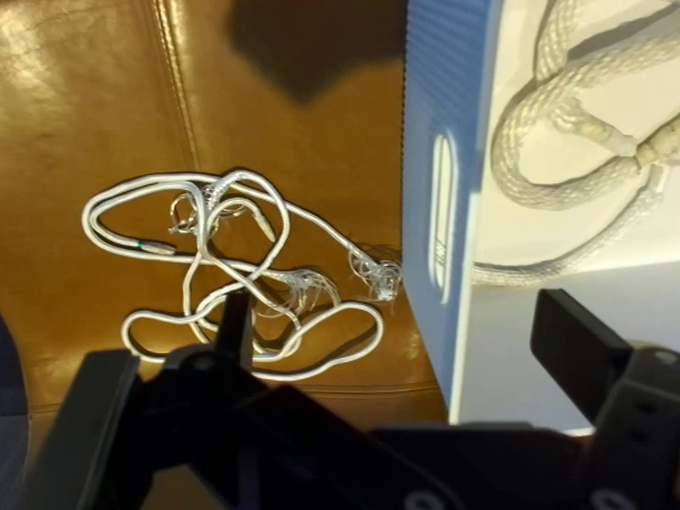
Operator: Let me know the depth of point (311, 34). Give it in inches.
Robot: 14.8 inches
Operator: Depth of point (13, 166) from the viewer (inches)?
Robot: 16.0 inches
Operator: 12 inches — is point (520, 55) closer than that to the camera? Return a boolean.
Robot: False
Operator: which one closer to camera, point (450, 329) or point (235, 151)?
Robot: Point (450, 329)
